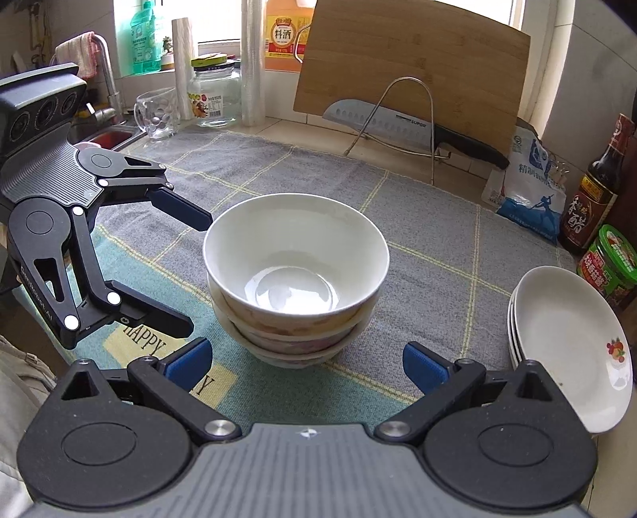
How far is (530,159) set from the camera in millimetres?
343

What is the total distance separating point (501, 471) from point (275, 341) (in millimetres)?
126

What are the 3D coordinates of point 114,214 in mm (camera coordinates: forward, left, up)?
(322, 250, 75)

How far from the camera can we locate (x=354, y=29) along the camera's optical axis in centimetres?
35.1

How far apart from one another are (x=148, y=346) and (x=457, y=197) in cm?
43.3

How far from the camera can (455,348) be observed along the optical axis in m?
0.228

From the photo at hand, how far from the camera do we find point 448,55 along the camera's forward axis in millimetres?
323

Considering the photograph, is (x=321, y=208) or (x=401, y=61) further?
(x=401, y=61)

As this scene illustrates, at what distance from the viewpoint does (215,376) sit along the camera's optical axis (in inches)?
8.14

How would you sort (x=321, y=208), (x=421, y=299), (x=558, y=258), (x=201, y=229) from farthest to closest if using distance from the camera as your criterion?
(x=558, y=258) → (x=421, y=299) → (x=201, y=229) → (x=321, y=208)

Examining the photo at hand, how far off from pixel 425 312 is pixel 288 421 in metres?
0.153

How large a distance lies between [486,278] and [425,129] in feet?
0.793

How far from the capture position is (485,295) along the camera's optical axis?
0.270 m

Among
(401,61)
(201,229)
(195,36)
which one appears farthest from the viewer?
(195,36)

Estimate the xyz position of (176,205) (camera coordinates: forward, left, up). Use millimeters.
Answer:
(214, 103, 52)

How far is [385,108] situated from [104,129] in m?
0.711

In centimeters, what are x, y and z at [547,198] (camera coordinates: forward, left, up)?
(32.7, -36.1, 11.2)

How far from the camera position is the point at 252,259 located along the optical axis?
0.206m

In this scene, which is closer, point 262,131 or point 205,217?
point 205,217

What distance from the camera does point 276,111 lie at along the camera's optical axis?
0.559 m

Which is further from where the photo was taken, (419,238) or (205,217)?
(419,238)

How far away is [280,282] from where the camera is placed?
21.0cm

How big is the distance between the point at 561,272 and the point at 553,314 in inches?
1.85
